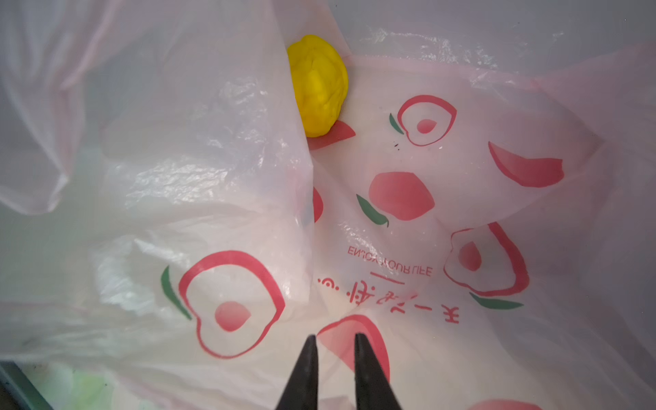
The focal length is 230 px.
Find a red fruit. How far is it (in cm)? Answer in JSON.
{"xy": [399, 195], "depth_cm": 20.9}
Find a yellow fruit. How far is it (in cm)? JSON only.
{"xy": [319, 76], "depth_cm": 20.7}
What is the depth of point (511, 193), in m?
0.19
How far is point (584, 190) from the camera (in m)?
0.18
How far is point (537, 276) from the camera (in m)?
0.18
